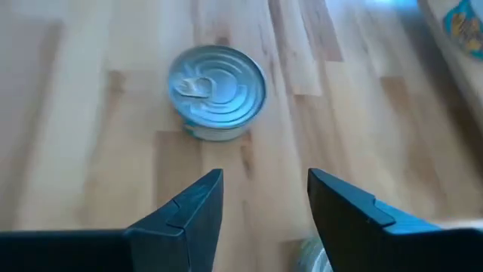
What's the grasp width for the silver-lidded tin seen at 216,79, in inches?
3.3 inches.
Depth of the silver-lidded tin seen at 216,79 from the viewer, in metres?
0.215 metres.
